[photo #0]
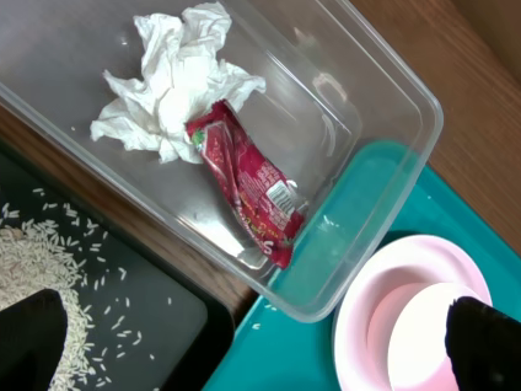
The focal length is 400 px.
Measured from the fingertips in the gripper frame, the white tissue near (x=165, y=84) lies six centimetres to the left, one centimetre up and twenty centimetres forward.
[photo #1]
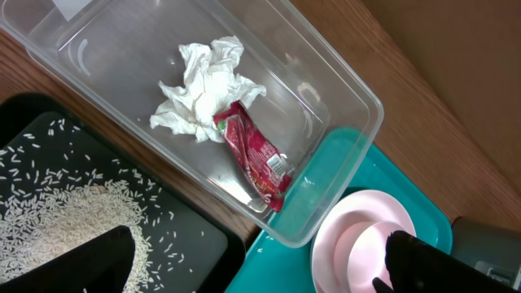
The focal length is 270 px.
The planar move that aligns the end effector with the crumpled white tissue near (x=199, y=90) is six centimetres to the left and one centimetre up.
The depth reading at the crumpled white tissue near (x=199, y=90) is twenty-seven centimetres.
